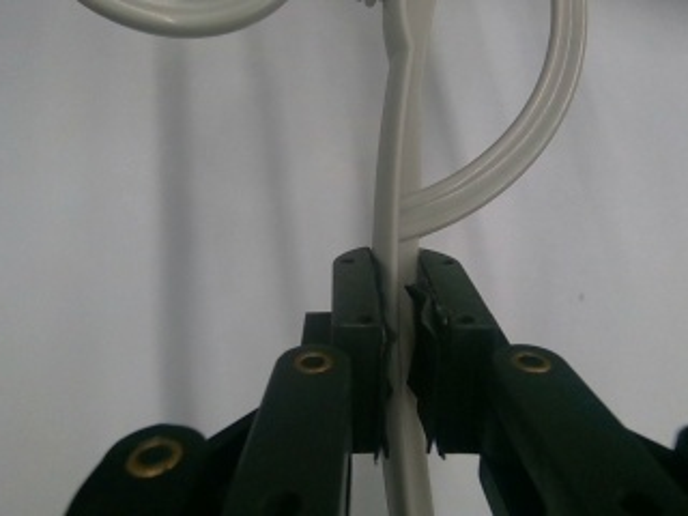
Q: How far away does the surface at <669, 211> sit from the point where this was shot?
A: 11.2 inches
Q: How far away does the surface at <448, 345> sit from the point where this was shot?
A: 2.9 inches
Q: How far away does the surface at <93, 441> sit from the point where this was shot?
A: 5.7 inches
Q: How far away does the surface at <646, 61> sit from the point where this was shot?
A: 12.9 inches
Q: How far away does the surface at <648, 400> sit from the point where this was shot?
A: 9.1 inches
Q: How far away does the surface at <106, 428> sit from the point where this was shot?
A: 5.8 inches
